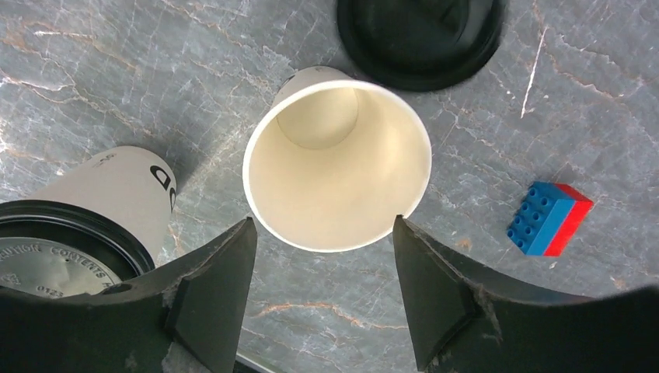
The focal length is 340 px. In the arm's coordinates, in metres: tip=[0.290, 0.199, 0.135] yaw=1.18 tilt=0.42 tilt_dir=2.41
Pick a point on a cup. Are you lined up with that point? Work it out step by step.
Cup: at (337, 161)
Spot straight below the gripper: (302, 135)
Gap right in the image ≈ 0.023 m
Gap up in the image ≈ -0.010 m
Image right, in the arm's axes = (cos(yaw), sin(yaw)) = (cos(1.18), sin(1.18)) = (0.381, 0.925)
Image up, in the arm's axes = (-sin(yaw), cos(yaw)) = (-0.925, 0.381)
Move = gap right × image right + gap up × image up = 0.023 × (0.381, 0.925) + (-0.010) × (-0.925, 0.381) = (0.018, 0.017) m
Target = tip + move = (0.290, 0.199) + (0.018, 0.017) = (0.308, 0.216) m
Length of the move = √(0.018² + 0.017²) = 0.025 m
Lined up (within 0.02 m)? 0.025 ≥ 0.02, so no
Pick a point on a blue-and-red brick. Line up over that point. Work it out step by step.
Blue-and-red brick: at (555, 209)
Spot straight below the gripper: (302, 135)
Gap right in the image ≈ 0.218 m
Gap up in the image ≈ -0.070 m
Image right, in the arm's axes = (cos(yaw), sin(yaw)) = (cos(1.18), sin(1.18)) = (0.381, 0.925)
Image up, in the arm's axes = (-sin(yaw), cos(yaw)) = (-0.925, 0.381)
Move = gap right × image right + gap up × image up = 0.218 × (0.381, 0.925) + (-0.070) × (-0.925, 0.381) = (0.148, 0.175) m
Target = tip + move = (0.290, 0.199) + (0.148, 0.175) = (0.438, 0.374) m
Length of the move = √(0.148² + 0.175²) = 0.229 m
Lined up before the move (within 0.02 m)? 0.229 ≥ 0.02, so no
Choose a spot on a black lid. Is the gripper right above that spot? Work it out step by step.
Black lid: at (420, 43)
Spot straight below the gripper: (302, 135)
Gap right in the image ≈ 0.086 m
Gap up in the image ≈ 0.064 m
Image right, in the arm's axes = (cos(yaw), sin(yaw)) = (cos(1.18), sin(1.18)) = (0.381, 0.925)
Image up, in the arm's axes = (-sin(yaw), cos(yaw)) = (-0.925, 0.381)
Move = gap right × image right + gap up × image up = 0.086 × (0.381, 0.925) + 0.064 × (-0.925, 0.381) = (-0.026, 0.104) m
Target = tip + move = (0.290, 0.199) + (-0.026, 0.104) = (0.264, 0.303) m
Length of the move = √((-0.026)² + 0.104²) = 0.107 m
Lined up (within 0.02 m)? 0.107 ≥ 0.02, so no
